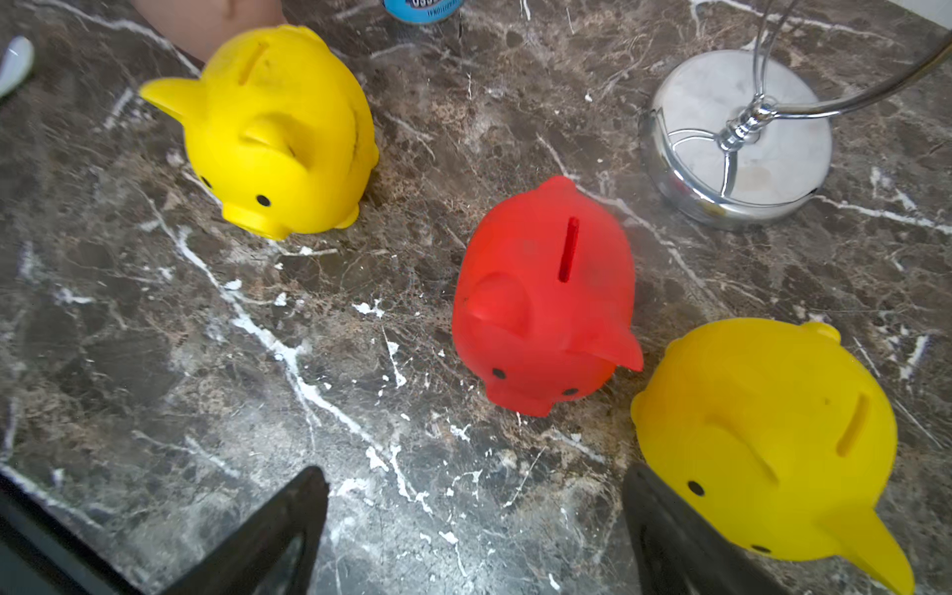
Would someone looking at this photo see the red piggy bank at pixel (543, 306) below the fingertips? No.
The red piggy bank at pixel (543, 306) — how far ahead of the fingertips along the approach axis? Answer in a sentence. Moving straight along its axis, the tool tip reaches the level of the red piggy bank at pixel (543, 306) after 6.9 centimetres.
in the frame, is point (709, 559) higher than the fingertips No.
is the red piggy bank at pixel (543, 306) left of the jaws No
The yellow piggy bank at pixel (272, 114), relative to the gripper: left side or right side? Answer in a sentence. To grasp the yellow piggy bank at pixel (272, 114), the jaws have to slide left.
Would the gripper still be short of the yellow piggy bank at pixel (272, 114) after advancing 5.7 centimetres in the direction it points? Yes
